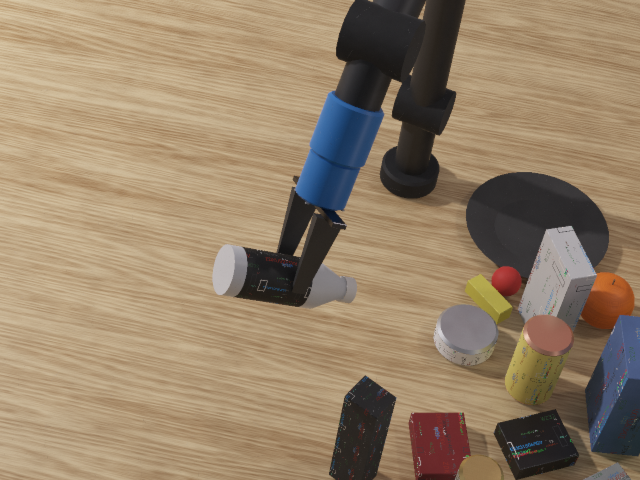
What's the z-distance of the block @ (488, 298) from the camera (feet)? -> 5.7 feet
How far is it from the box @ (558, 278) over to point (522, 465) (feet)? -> 0.8 feet
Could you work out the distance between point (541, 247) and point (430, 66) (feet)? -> 1.0 feet
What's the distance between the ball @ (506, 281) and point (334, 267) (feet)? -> 0.8 feet
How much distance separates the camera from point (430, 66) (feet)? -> 5.6 feet
